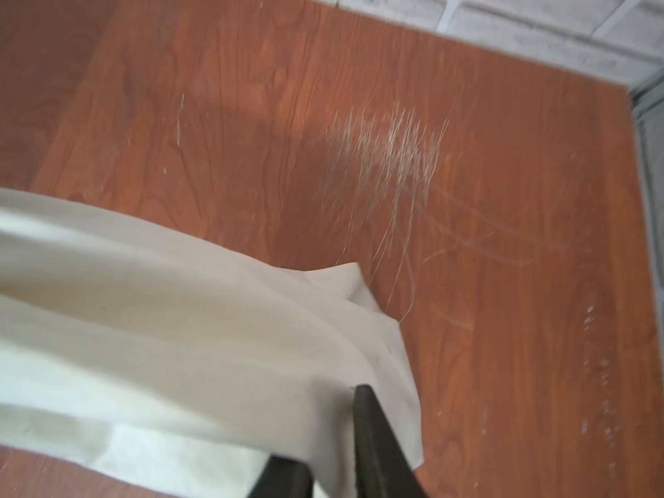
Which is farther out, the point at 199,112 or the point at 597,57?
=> the point at 597,57
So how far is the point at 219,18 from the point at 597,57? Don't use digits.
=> forty-six centimetres
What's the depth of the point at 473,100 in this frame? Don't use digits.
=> thirty-two centimetres
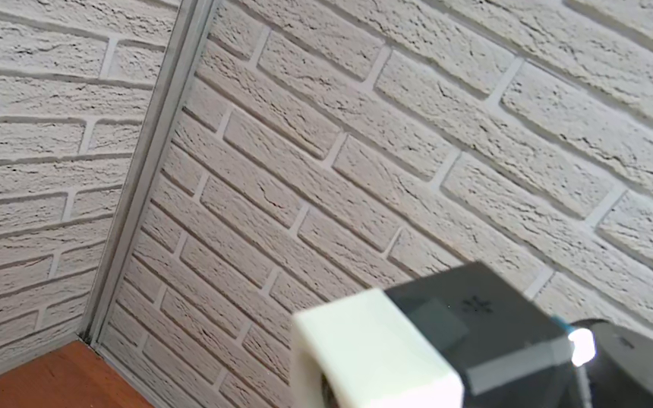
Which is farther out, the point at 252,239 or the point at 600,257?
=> the point at 252,239
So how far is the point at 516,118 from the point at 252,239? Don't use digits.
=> thirty-four centimetres
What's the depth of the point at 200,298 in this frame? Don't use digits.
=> seventy-four centimetres
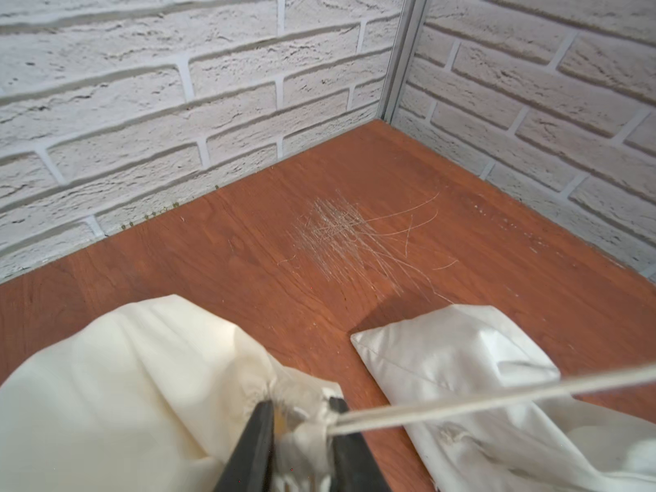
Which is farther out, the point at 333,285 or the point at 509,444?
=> the point at 333,285
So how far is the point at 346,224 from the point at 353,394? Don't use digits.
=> twenty-one centimetres
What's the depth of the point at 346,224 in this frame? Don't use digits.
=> forty centimetres
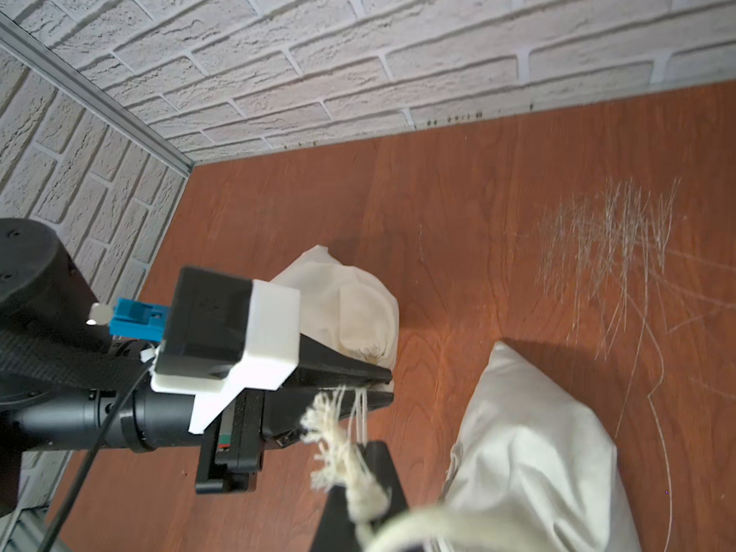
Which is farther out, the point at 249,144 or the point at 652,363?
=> the point at 249,144
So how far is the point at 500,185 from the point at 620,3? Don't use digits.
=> twenty centimetres
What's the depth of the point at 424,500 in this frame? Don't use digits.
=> thirty-five centimetres
